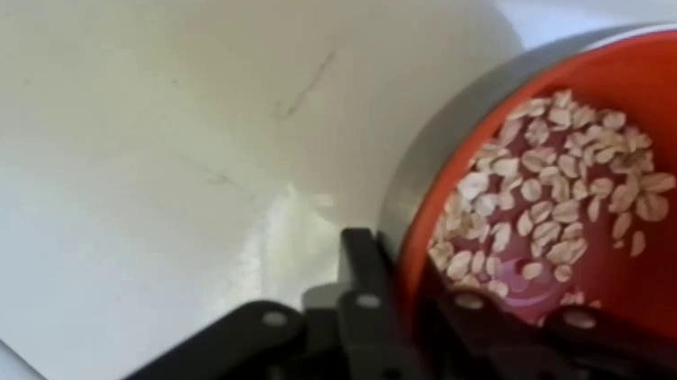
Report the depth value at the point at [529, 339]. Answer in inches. 4.6 inches
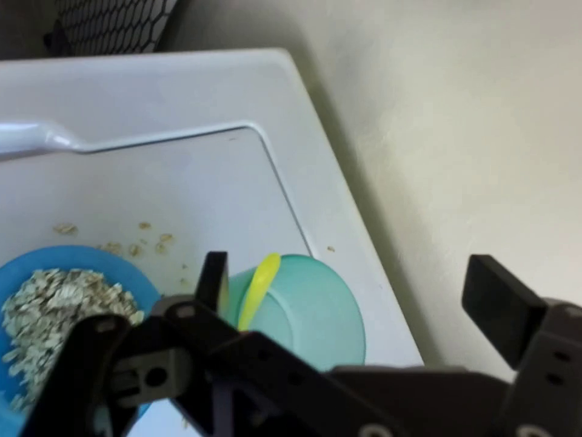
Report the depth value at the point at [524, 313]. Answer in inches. 5.1 inches
